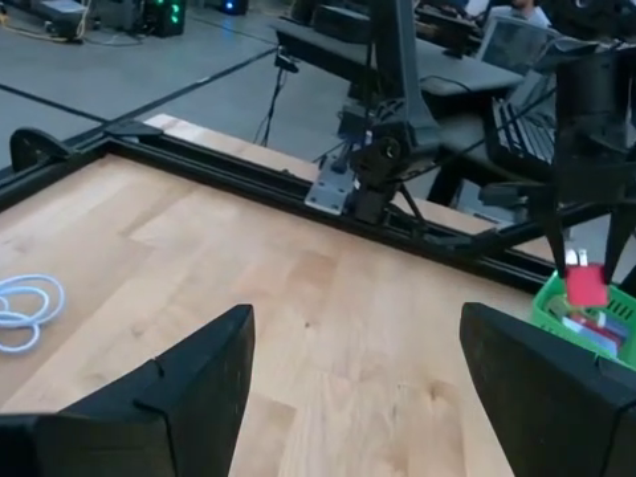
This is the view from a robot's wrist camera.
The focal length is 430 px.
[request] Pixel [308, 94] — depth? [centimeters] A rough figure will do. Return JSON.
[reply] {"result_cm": 415}
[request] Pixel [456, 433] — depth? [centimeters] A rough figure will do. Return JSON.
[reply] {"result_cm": 35}
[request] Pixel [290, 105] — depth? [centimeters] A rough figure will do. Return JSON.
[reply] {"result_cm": 377}
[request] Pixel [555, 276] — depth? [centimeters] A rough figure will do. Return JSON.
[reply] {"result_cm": 49}
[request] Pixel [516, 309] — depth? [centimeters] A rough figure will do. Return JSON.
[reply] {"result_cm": 53}
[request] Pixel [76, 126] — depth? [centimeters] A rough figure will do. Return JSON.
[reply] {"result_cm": 258}
